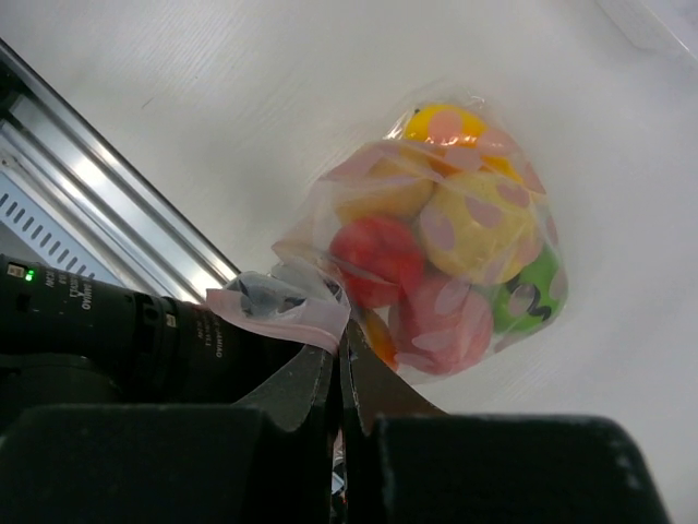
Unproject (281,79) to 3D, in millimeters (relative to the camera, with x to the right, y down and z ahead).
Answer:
(-58, -160, 366)

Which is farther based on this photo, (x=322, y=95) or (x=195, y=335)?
(x=322, y=95)

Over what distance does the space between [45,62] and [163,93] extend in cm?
11.0

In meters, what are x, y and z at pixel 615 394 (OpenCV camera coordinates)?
(0.257, 0.124, 0.407)

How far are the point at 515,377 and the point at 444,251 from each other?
201 mm

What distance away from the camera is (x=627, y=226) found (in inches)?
14.65

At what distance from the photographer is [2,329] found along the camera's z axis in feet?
0.45

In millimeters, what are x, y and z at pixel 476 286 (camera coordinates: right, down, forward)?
(88, 14, 295)

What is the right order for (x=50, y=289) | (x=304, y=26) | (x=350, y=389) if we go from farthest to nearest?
(x=304, y=26) → (x=50, y=289) → (x=350, y=389)

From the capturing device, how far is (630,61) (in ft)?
1.13

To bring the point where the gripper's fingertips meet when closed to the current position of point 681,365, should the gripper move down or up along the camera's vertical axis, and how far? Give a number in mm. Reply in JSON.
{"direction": "down", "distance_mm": 73}

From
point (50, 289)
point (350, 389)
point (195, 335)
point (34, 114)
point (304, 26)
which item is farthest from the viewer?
point (34, 114)

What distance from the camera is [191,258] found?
0.41 m

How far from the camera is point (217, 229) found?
399 millimetres

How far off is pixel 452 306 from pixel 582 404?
23.0cm

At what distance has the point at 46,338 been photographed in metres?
0.14

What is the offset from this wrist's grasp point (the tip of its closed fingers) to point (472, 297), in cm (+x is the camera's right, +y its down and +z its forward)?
(9.0, 0.2, 14.7)

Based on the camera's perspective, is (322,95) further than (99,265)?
No

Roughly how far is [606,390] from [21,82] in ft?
2.02

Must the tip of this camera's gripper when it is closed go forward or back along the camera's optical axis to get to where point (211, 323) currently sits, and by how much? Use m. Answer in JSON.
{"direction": "forward", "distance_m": 0.045}

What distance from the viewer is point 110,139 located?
38.7cm

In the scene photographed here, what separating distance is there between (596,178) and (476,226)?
0.16 meters

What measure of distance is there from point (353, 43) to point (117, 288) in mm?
284

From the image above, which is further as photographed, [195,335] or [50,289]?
[195,335]

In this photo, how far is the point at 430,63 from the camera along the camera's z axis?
1.165ft

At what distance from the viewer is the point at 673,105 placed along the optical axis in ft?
1.15

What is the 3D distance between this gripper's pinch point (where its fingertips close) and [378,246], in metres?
0.12
